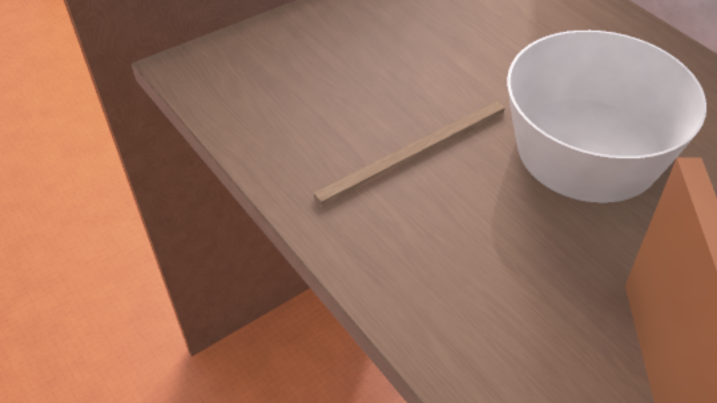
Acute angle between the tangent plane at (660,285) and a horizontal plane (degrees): 90
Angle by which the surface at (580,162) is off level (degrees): 77
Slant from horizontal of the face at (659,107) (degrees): 75
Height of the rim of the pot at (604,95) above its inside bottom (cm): 8.3
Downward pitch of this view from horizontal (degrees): 48
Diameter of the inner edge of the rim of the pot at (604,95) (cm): 20.0
